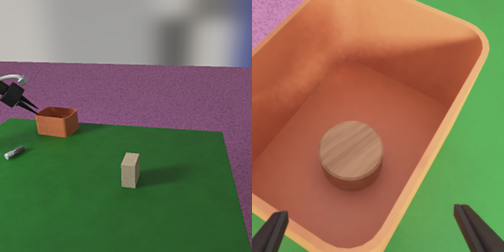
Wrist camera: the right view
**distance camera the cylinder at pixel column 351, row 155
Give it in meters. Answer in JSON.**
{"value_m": 0.197}

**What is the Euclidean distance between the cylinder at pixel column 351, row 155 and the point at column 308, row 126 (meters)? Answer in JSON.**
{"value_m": 0.053}

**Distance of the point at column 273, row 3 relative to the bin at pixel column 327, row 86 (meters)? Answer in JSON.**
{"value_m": 1.161}

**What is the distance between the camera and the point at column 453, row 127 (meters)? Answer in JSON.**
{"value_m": 0.241}

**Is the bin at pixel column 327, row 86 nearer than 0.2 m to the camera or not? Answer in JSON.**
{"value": false}

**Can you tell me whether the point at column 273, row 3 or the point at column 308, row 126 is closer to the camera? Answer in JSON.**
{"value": "point at column 308, row 126"}

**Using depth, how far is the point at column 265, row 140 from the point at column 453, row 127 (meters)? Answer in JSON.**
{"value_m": 0.136}

